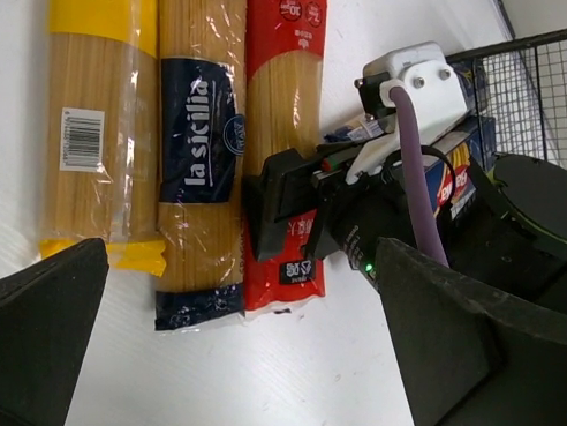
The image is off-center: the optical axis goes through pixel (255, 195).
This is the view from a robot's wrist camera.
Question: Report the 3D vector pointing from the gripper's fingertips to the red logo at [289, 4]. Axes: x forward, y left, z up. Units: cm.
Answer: (20.7, -3.3, 16.8)

